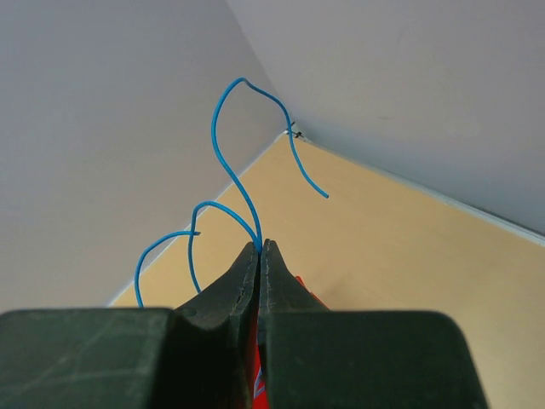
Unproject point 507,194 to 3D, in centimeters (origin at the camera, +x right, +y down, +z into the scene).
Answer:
(27.5, -1.4, 39.2)

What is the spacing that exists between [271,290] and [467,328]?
12.99 inches

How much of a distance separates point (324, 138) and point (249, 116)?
0.151 m

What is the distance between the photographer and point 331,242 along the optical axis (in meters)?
0.480

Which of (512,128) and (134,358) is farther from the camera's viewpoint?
(512,128)

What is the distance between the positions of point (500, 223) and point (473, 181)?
65 millimetres

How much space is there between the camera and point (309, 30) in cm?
43.4

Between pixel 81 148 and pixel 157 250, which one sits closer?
pixel 81 148

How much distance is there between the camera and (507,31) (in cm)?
25.8

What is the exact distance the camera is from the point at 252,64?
1.985 ft

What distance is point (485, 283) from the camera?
0.352m

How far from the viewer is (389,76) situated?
0.392 m

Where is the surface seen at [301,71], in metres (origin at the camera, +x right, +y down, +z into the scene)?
(0.042, -0.213, 0.528)

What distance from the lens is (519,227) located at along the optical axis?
1.208ft

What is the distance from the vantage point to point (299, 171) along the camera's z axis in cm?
60.5

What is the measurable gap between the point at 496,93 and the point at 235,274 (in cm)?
32.2

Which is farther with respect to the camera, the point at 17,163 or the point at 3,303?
the point at 3,303
